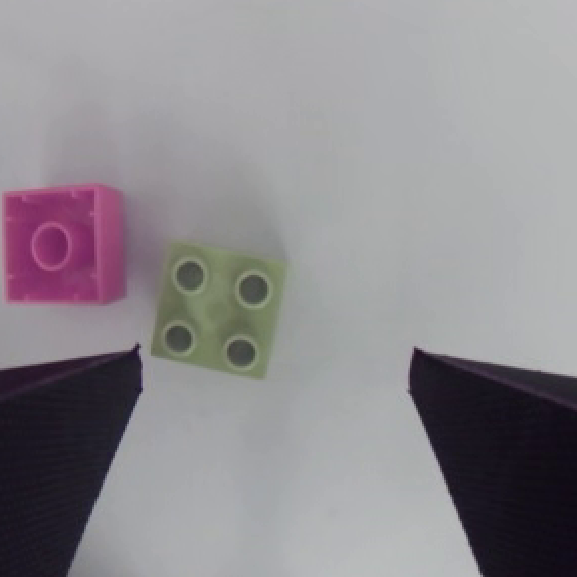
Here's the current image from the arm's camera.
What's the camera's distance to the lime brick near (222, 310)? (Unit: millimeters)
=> Approximately 112 mm.
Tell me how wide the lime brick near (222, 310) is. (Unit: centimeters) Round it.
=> Around 3 cm, I'd say.
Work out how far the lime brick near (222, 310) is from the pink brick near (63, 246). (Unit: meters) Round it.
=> About 0.05 m, straight-line.
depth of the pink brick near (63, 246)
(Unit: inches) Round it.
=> About 5 in.
